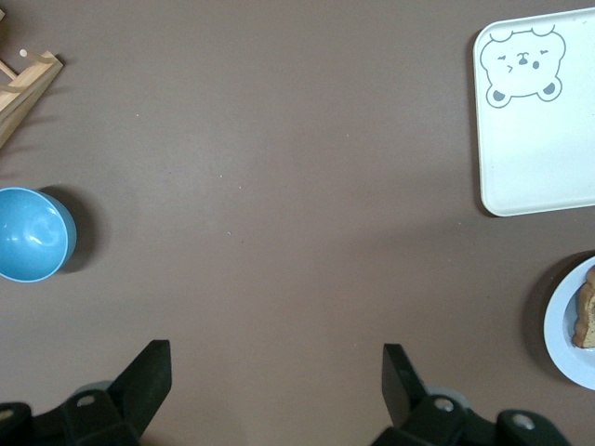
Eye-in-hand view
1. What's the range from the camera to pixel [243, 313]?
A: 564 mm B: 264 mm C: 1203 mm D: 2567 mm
A
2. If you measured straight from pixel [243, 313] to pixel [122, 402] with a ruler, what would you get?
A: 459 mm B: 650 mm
A
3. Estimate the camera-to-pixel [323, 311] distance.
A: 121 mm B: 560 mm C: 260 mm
B
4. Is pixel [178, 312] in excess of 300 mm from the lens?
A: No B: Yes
B
